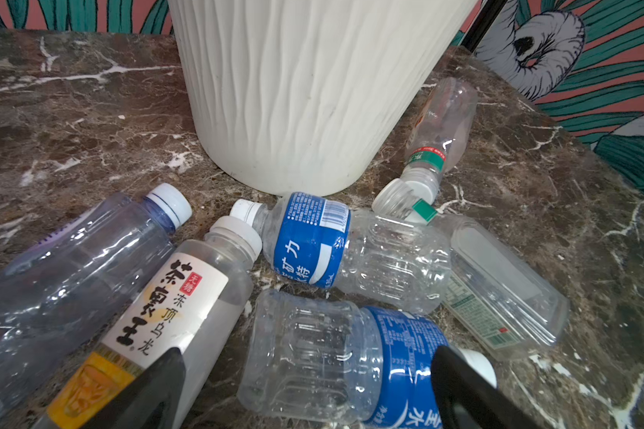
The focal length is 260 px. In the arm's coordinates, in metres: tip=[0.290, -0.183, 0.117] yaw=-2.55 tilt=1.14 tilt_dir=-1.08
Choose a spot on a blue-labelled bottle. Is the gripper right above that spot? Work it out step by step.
Blue-labelled bottle: at (343, 369)
Spot straight below the gripper: (279, 382)
Offset right in the picture ≈ 0.034 m
Offset up in the picture ≈ 0.006 m
Picture right, in the arm's axes = (cos(yaw), sin(yaw)) = (cos(-2.55), sin(-2.55)) = (-0.830, -0.558)
Picture up, in the arm's axes = (-sin(yaw), cos(yaw)) = (0.558, -0.830)
Move = offset right × picture right + offset up × picture up = 0.034 × (-0.830, -0.558) + 0.006 × (0.558, -0.830) = (-0.025, -0.024) m
New position = tip + move = (0.290, -0.183) + (-0.025, -0.024) = (0.265, -0.207) m
Distance to move = √((-0.025)² + (-0.024)²) = 0.035 m
Lined up (within 0.02 m)? 0.035 ≥ 0.02, so no
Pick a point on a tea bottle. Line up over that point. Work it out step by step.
Tea bottle: at (167, 309)
Spot straight below the gripper: (279, 382)
Offset right in the picture ≈ -0.061 m
Offset up in the picture ≈ 0.029 m
Picture right, in the arm's axes = (cos(yaw), sin(yaw)) = (cos(-2.55), sin(-2.55)) = (-0.830, -0.558)
Picture up, in the arm's axes = (-sin(yaw), cos(yaw)) = (0.558, -0.830)
Move = offset right × picture right + offset up × picture up = -0.061 × (-0.830, -0.558) + 0.029 × (0.558, -0.830) = (0.067, 0.010) m
New position = tip + move = (0.290, -0.183) + (0.067, 0.010) = (0.357, -0.173) m
Distance to move = √(0.067² + 0.010²) = 0.068 m
Lined up already (within 0.02 m)? 0.068 ≥ 0.02, so no
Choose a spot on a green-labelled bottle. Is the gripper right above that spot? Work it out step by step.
Green-labelled bottle: at (440, 124)
Spot straight below the gripper: (279, 382)
Offset right in the picture ≈ 0.179 m
Offset up in the picture ≈ 0.250 m
Picture right, in the arm's axes = (cos(yaw), sin(yaw)) = (cos(-2.55), sin(-2.55)) = (-0.830, -0.558)
Picture up, in the arm's axes = (-sin(yaw), cos(yaw)) = (0.558, -0.830)
Move = offset right × picture right + offset up × picture up = 0.179 × (-0.830, -0.558) + 0.250 × (0.558, -0.830) = (-0.009, -0.307) m
New position = tip + move = (0.290, -0.183) + (-0.009, -0.307) = (0.281, -0.490) m
Distance to move = √((-0.009)² + (-0.307)²) = 0.307 m
Lined up (within 0.02 m)? 0.307 ≥ 0.02, so no
